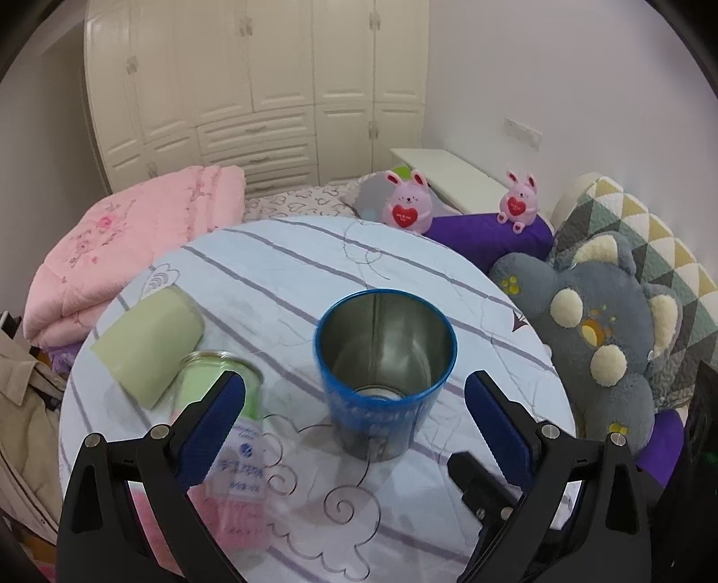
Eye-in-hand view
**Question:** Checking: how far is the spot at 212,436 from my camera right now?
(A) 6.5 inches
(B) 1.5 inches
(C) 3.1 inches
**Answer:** C

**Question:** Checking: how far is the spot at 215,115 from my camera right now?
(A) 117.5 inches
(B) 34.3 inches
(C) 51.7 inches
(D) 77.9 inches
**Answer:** C

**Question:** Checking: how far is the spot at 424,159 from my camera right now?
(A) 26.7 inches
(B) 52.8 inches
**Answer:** B

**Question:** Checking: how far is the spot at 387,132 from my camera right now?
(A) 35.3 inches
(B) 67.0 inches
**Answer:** B

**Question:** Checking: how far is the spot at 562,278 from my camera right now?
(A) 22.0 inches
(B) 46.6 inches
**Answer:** A

